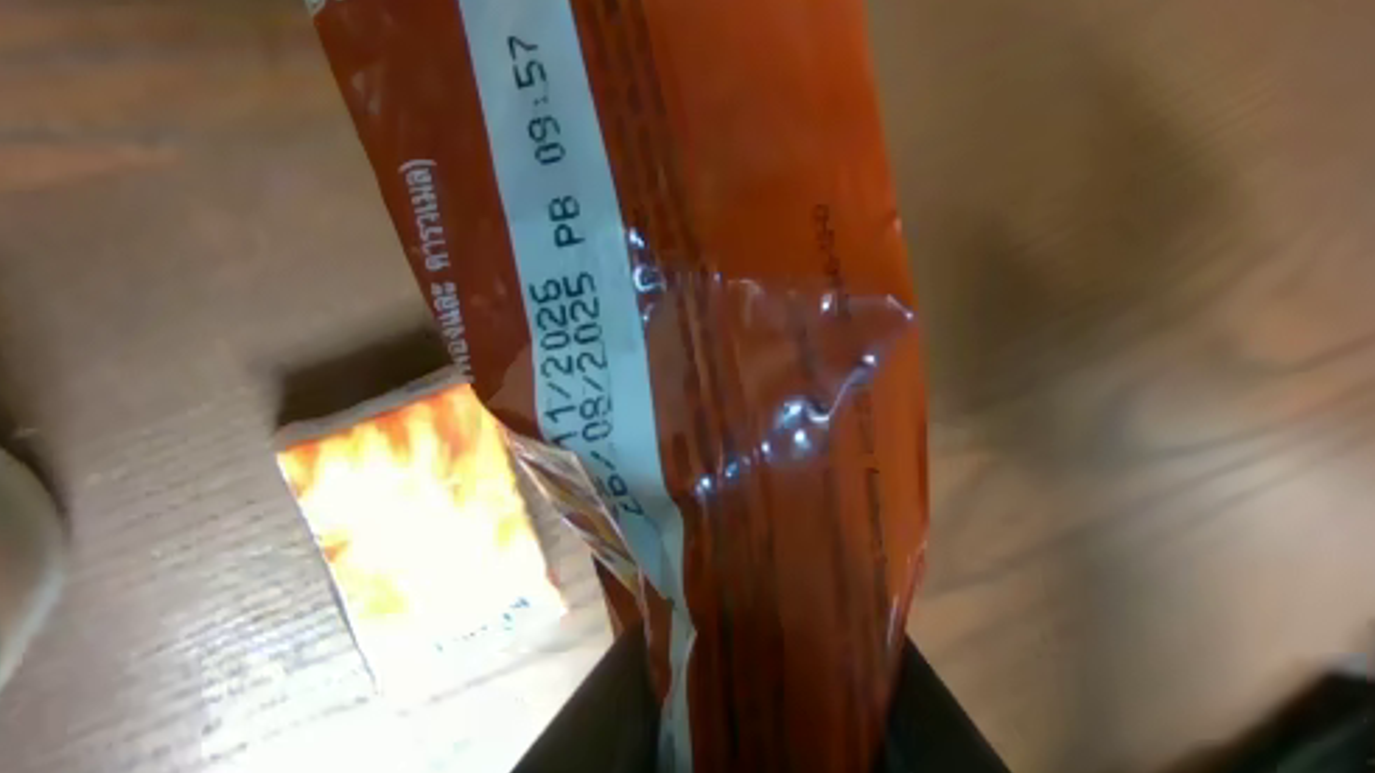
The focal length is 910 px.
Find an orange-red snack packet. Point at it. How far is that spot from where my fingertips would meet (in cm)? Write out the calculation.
Where the fingertips would meet: at (736, 673), depth ≈ 9.5 cm
Orange-red snack packet: at (586, 1), depth ≈ 6.9 cm
Ahead = object depth - fingertip depth = 6.9 - 9.5 = -2.6 cm
Right of the fingertips ≈ -1.1 cm
Down from the fingertips ≈ -6.0 cm
Total distance = √(ahead² + right² + down²) = √((-2.6)² + (-1.1)² + (-6.0)²) = 6.6 cm
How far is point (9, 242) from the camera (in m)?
0.209
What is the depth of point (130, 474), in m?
0.225
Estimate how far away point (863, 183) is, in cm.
7.8
